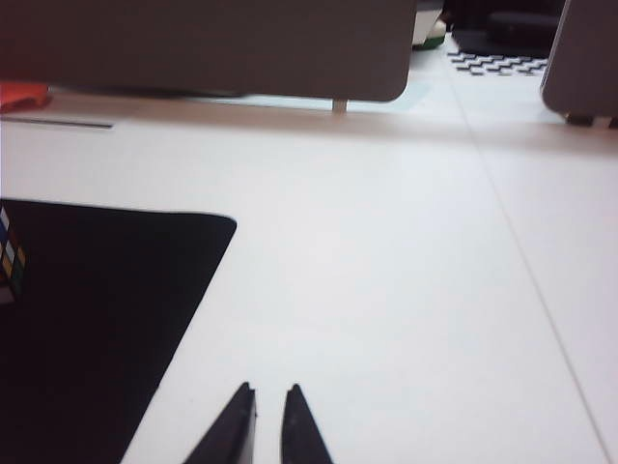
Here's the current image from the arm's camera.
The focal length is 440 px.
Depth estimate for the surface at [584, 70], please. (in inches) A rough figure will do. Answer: The camera is 25 in from the surface at [584, 70].
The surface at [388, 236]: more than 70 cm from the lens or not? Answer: nope
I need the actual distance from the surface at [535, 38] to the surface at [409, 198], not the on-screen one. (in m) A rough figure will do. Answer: About 0.88 m apart.
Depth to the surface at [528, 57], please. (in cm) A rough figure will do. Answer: Close to 105 cm.
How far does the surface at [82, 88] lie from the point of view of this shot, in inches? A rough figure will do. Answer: 31 in from the camera.
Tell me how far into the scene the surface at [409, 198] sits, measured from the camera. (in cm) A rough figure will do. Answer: It's roughly 49 cm from the lens.
